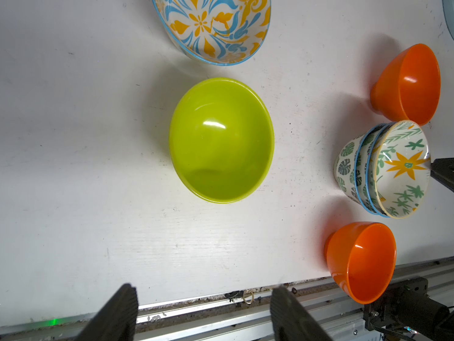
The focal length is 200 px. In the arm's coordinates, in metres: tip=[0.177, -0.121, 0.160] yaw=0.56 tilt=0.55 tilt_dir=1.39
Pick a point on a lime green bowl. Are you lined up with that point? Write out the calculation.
Lime green bowl: at (220, 138)
Going straight down, the gripper lands at: (156, 217)
Offset right in the picture: about 0.074 m
Offset up in the picture: about 0.084 m
Picture right, in the arm's axes = (cos(yaw), sin(yaw)) = (cos(0.56), sin(0.56)) = (0.847, 0.531)
Picture up, in the arm's axes = (-sin(yaw), cos(yaw)) = (-0.531, 0.847)
Move = offset right * picture right + offset up * picture up = 0.074 * (0.847, 0.531) + 0.084 * (-0.531, 0.847) = (0.018, 0.110) m
Goal = tip + move = (0.177, -0.121) + (0.018, 0.110) = (0.195, -0.011) m
Length of the move = sqrt(0.018^2 + 0.110^2) = 0.111 m
Lined up (within 0.02 m)? 0.111 >= 0.02, so no
